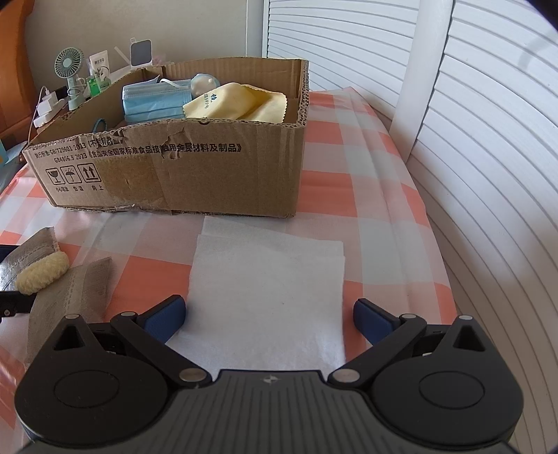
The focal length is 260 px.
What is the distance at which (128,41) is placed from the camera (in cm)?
61.9

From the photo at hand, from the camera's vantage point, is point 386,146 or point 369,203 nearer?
point 369,203

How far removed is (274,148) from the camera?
145 millimetres

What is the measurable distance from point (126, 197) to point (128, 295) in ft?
0.265

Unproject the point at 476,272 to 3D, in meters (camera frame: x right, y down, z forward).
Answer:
(0.243, 0.039, 0.234)

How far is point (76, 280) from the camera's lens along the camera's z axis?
136 millimetres

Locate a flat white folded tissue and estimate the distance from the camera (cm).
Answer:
(269, 290), 15.8 cm

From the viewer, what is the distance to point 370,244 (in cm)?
17.9

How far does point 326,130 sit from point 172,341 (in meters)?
0.274

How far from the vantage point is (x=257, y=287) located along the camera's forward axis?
6.28 inches

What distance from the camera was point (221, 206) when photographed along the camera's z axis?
0.187m

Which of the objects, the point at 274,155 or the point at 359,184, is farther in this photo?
the point at 359,184

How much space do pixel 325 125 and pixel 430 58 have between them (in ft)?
0.548

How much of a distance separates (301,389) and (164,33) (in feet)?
3.455

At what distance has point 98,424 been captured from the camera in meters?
0.032

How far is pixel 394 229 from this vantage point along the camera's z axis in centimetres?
19.0

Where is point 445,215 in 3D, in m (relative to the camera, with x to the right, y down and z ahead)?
(0.219, -0.029, 0.270)

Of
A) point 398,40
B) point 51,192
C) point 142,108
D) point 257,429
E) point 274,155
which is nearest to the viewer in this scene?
point 257,429
